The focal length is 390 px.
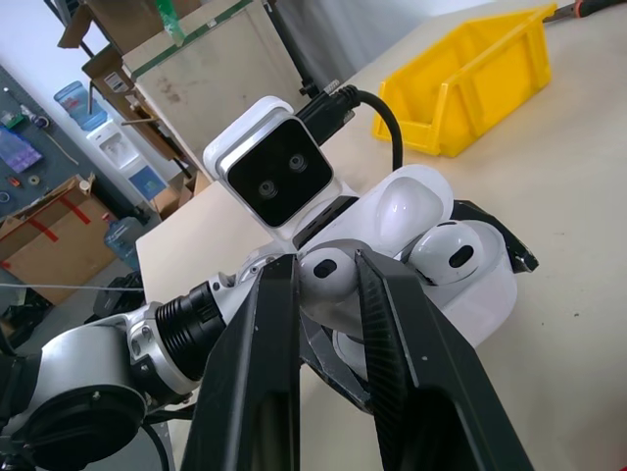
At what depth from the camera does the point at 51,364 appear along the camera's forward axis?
0.691 feet

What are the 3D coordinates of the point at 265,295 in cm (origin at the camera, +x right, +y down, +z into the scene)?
(-0.8, 1.2, 7.4)

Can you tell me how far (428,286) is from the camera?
12.5 centimetres

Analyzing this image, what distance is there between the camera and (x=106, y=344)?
22.5 centimetres

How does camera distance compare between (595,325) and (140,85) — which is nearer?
(595,325)

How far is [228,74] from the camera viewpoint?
1022 mm

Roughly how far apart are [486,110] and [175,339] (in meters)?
0.367

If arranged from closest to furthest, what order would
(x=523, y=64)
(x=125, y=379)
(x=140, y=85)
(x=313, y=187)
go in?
1. (x=313, y=187)
2. (x=125, y=379)
3. (x=523, y=64)
4. (x=140, y=85)

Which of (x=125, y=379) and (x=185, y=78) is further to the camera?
(x=185, y=78)

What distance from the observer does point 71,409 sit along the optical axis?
0.196 m

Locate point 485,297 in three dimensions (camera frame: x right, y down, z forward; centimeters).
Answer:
(5.6, 2.0, 12.0)

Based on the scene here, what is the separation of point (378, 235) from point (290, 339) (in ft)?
0.266

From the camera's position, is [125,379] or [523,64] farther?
[523,64]

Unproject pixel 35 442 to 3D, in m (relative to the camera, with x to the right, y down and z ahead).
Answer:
(-0.139, 0.106, 0.193)

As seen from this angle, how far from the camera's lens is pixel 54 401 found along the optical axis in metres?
0.197

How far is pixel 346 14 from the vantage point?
1.075 m

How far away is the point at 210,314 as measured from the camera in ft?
0.751

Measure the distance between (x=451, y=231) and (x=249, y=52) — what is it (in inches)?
40.75

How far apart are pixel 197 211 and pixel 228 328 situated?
0.641 meters

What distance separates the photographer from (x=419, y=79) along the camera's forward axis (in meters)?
0.479

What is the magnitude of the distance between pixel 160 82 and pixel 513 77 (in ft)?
2.795

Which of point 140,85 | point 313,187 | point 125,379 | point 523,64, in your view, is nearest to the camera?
point 313,187
